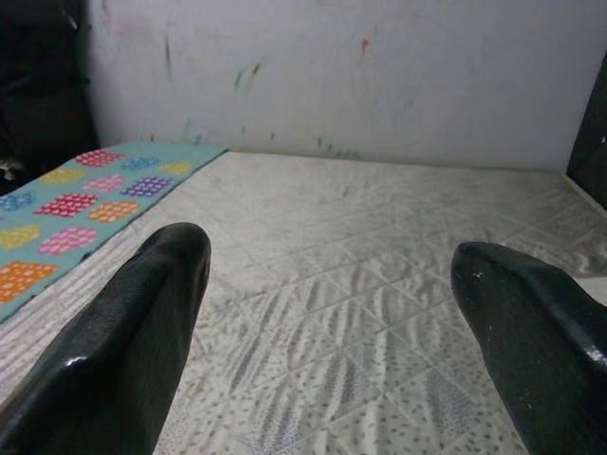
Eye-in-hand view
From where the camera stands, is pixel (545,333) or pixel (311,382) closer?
pixel (545,333)
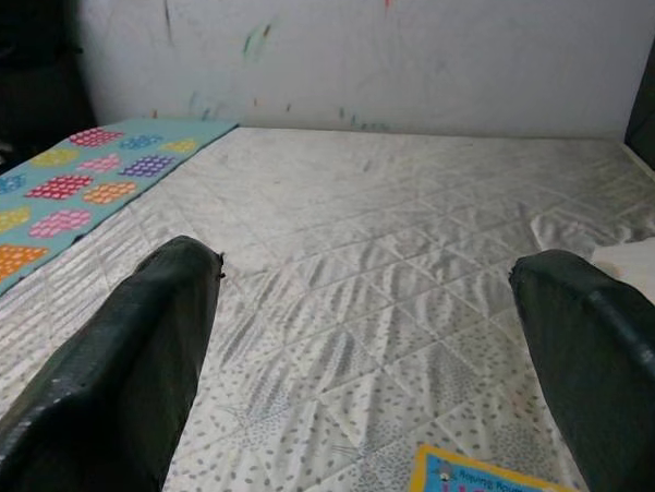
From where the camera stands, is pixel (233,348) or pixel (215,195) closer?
pixel (233,348)
